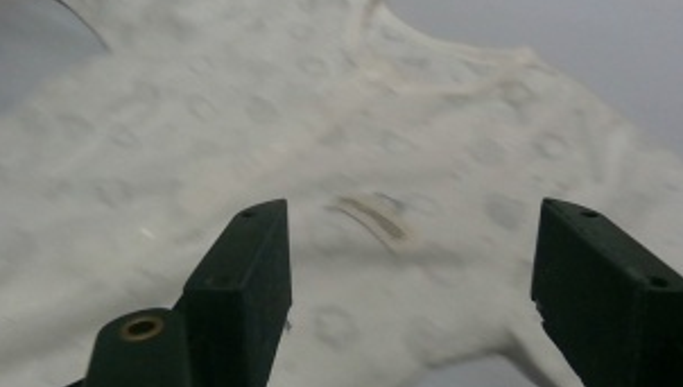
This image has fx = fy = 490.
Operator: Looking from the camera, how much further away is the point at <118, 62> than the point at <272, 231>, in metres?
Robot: 0.212
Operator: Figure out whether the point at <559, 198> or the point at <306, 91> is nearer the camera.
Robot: point at <559, 198>
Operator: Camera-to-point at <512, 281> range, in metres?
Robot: 0.178
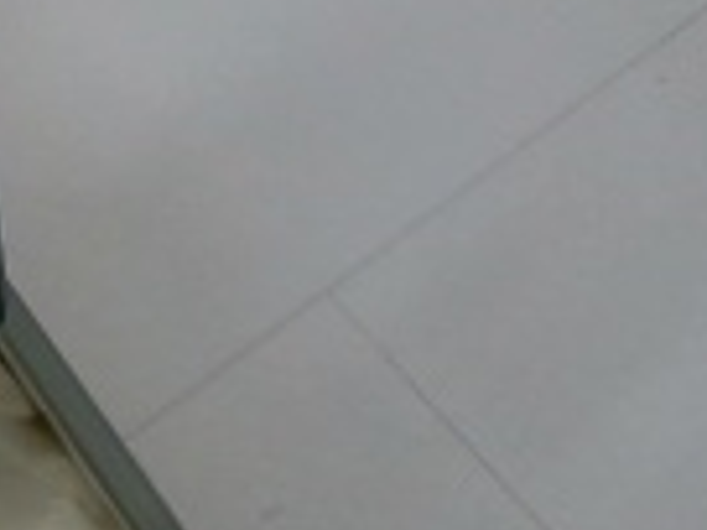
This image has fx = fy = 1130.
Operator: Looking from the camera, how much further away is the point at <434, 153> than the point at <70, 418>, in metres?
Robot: 0.119
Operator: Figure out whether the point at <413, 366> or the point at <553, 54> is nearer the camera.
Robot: point at <413, 366>
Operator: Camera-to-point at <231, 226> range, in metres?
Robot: 0.255
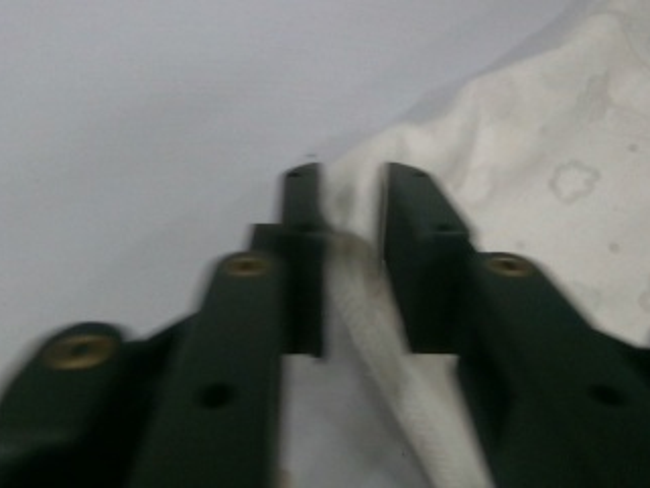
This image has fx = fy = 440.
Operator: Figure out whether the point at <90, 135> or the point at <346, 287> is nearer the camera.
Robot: point at <346, 287>
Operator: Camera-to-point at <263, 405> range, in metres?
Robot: 0.053
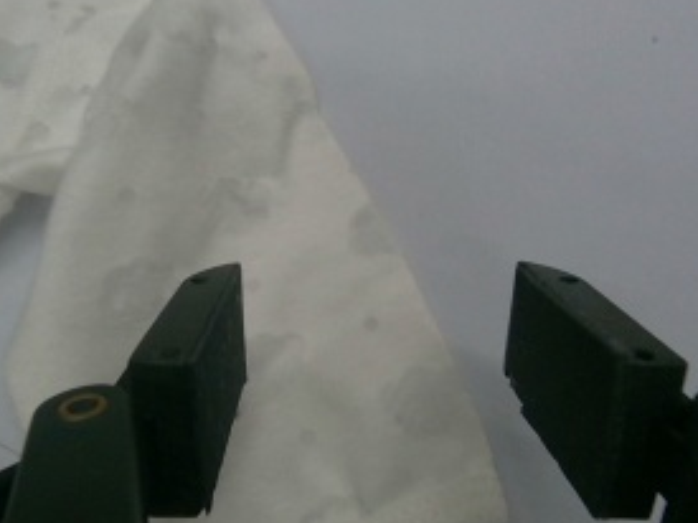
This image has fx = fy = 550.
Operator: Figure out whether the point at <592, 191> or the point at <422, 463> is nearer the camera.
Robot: point at <422, 463>
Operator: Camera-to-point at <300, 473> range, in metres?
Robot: 0.114
